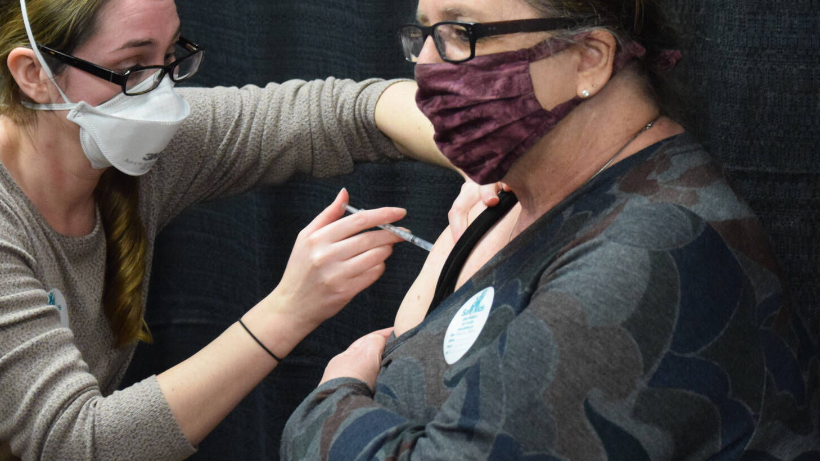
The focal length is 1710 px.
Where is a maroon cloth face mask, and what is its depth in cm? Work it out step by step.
Position in the image: (487, 108)
Endpoints: (433, 131), (570, 44)
Span in pixels = sqrt((570 - 433)^2 + (131 - 44)^2) = 162 px
Physical span ≈ 11.6 cm
Distance = focal length * physical span / span in pixels = 1710 * 11.6 / 162 = 122.4 cm
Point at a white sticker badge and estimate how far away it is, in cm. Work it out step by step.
Position in the image: (467, 325)
Endpoints: (445, 361), (490, 288)
Span in pixels = sqrt((490 - 445)^2 + (361 - 288)^2) = 86 px
Physical span ≈ 6.1 cm
Distance = focal length * physical span / span in pixels = 1710 * 6.1 / 86 = 121.3 cm
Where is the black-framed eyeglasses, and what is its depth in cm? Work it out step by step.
Position in the image: (467, 34)
Endpoints: (402, 46), (575, 21)
Span in pixels = sqrt((575 - 402)^2 + (46 - 21)^2) = 175 px
Physical span ≈ 12.5 cm
Distance = focal length * physical span / span in pixels = 1710 * 12.5 / 175 = 122.1 cm
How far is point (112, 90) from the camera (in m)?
1.46
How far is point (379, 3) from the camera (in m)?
1.69
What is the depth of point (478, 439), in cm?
109.1
